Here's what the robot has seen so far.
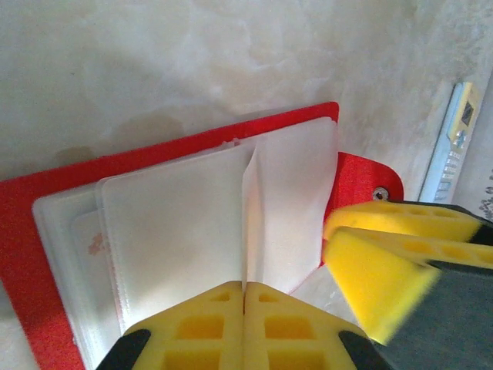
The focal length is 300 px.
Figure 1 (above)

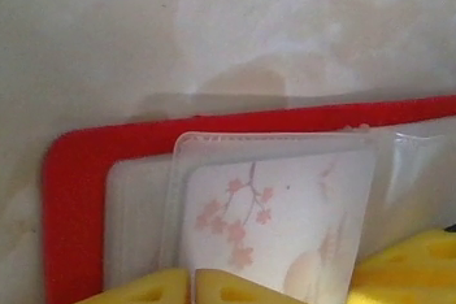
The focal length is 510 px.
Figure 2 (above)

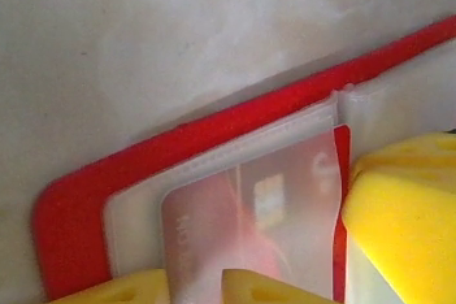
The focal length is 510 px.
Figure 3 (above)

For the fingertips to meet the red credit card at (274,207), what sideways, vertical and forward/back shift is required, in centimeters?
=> 1.8cm right, then 0.5cm up, then 1.9cm forward
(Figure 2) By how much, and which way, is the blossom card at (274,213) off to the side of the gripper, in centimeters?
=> 1.7cm right
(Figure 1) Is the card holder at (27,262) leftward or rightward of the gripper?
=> left
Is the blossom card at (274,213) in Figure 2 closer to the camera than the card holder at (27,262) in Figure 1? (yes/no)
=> no
